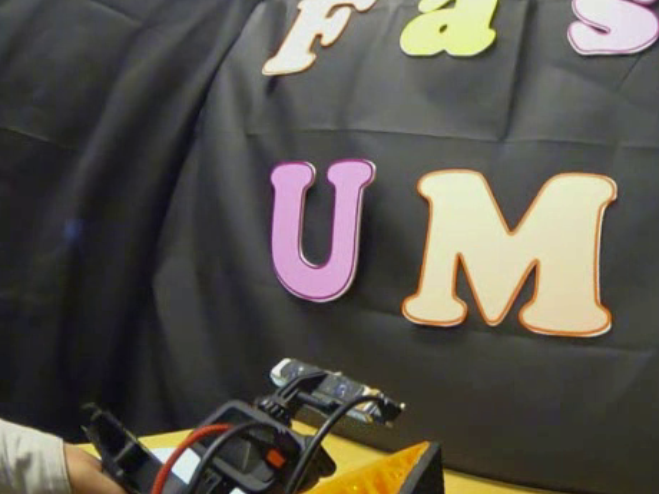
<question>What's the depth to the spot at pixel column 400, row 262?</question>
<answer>Somewhere near 83.1 cm.</answer>
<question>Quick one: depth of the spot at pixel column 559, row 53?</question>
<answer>Around 73.2 cm.</answer>
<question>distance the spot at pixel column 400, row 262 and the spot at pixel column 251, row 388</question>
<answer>The distance is about 52.9 cm.</answer>
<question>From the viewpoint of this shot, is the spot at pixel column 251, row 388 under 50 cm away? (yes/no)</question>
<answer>no</answer>
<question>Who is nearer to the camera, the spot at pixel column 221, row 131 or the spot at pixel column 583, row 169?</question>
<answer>Closer: the spot at pixel column 583, row 169</answer>
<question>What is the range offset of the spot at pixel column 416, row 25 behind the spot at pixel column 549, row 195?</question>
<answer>I'd say 26.5 cm.</answer>
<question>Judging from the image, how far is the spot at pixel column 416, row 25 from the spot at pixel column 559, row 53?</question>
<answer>Just about 37.1 cm.</answer>
